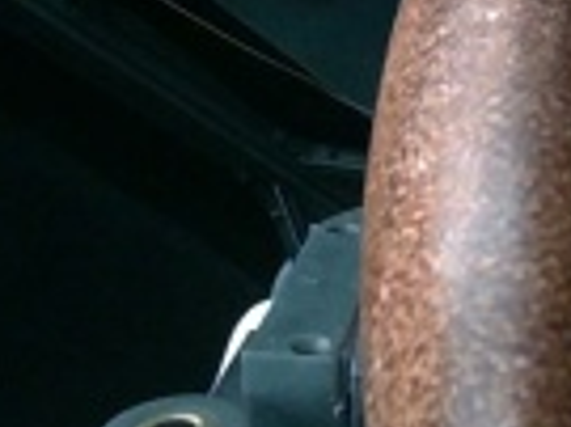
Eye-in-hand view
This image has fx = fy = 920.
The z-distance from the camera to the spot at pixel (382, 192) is 0.07 m.
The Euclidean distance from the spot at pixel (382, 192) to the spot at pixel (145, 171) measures 1.67 m.
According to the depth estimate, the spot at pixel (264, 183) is 1.74 m from the camera.
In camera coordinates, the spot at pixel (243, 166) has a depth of 1.71 m.
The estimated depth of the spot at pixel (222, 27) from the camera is 1.68 m.
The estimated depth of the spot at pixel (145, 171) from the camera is 1.72 m.
